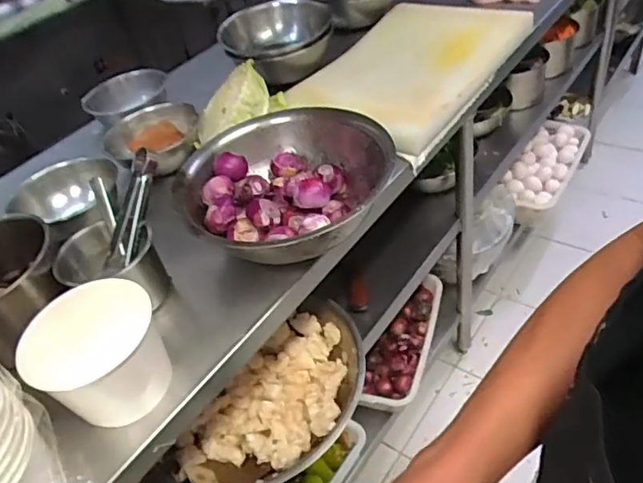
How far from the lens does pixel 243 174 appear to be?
770mm

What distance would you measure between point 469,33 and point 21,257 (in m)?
0.892

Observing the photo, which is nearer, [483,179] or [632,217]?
[483,179]

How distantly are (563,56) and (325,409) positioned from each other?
127.9cm

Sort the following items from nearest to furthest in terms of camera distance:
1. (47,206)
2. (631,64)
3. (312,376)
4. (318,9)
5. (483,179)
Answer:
(47,206)
(312,376)
(318,9)
(483,179)
(631,64)

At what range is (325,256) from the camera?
0.680 meters

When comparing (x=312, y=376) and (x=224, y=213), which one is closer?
(x=224, y=213)

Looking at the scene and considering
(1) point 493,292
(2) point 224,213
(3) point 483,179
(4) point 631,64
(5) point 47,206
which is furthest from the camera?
(4) point 631,64

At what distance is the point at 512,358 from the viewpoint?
0.361m

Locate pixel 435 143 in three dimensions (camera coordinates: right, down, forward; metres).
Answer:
(0.185, -0.159, 0.865)

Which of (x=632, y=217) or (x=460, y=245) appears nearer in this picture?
(x=460, y=245)

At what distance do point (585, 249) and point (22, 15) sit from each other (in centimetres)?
192.1

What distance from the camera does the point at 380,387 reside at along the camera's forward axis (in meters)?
1.248

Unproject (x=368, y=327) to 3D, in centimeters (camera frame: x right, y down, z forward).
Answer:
(9.1, 16.9, 104.1)

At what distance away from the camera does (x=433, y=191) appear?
1269 mm

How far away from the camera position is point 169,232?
0.801 meters

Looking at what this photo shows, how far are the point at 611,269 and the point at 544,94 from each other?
1.295 m

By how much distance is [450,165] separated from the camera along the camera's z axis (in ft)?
4.132

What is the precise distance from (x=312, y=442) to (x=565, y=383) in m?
0.555

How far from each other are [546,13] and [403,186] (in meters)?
0.576

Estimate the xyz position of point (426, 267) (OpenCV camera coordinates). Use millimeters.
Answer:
(224, 55, 1131)

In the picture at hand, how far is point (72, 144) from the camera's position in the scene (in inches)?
40.69

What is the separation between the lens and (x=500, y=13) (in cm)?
109.6
